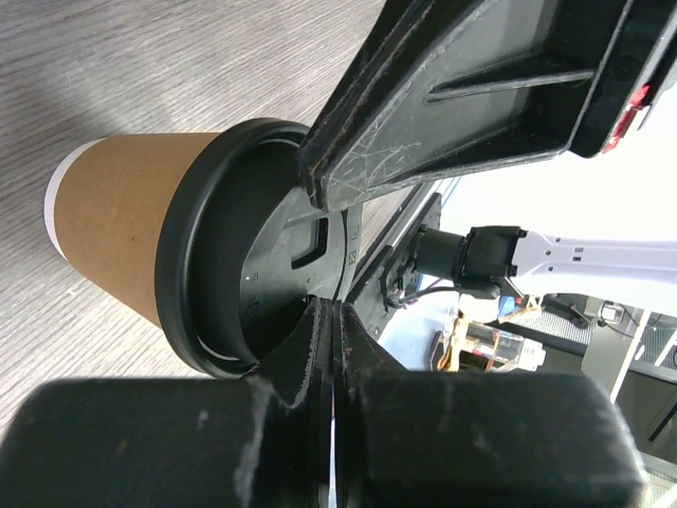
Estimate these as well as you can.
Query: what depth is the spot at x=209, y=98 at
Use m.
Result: The picture puts the spot at x=209, y=98 at a depth of 0.213 m.
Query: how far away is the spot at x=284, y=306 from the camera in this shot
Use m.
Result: The distance from the camera to the spot at x=284, y=306 is 0.132 m.
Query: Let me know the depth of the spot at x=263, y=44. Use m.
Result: Measured from the camera, the spot at x=263, y=44 is 0.238 m away.
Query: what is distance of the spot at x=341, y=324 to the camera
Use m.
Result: Seen from the camera, the spot at x=341, y=324 lies at a depth of 0.114 m.
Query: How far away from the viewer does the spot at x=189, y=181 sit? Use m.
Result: The spot at x=189, y=181 has a depth from the camera of 0.110 m.
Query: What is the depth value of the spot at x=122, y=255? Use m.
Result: The depth of the spot at x=122, y=255 is 0.125 m.
